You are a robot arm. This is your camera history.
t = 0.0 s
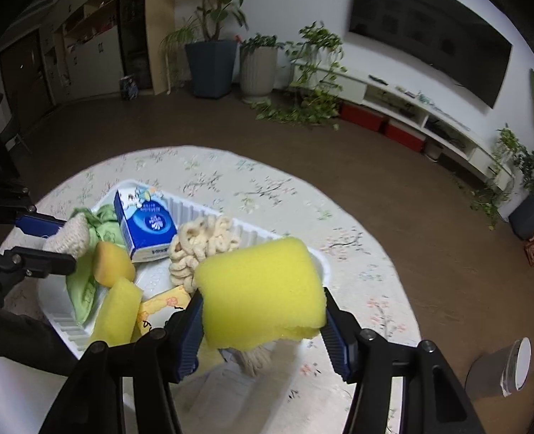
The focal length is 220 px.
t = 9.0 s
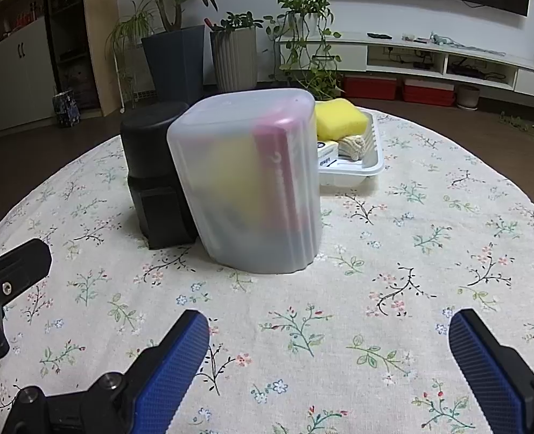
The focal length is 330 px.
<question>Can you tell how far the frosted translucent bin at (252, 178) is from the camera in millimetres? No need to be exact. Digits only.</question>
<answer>218</answer>
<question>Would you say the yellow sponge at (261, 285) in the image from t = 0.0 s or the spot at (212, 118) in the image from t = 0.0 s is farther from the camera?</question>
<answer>spot at (212, 118) in the image from t = 0.0 s</answer>
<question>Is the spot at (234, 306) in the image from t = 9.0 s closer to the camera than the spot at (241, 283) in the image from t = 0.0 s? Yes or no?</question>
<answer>no</answer>
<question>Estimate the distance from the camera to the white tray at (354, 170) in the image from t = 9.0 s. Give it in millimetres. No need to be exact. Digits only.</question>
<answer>317</answer>
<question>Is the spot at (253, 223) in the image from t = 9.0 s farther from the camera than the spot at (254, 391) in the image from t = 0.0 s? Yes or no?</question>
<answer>yes</answer>
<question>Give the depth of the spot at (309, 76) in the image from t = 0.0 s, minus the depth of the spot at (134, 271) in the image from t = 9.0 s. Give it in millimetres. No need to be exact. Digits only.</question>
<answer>949</answer>
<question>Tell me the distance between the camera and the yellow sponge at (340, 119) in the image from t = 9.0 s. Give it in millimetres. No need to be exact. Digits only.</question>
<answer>381</answer>
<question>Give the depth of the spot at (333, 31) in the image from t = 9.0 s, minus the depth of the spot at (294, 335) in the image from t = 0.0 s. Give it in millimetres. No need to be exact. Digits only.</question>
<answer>1705</answer>
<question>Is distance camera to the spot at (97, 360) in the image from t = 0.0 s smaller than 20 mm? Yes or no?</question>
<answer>no</answer>
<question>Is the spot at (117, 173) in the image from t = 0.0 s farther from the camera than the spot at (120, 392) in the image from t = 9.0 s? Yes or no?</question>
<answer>yes</answer>
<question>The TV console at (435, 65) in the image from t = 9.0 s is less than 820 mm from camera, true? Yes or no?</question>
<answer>no</answer>
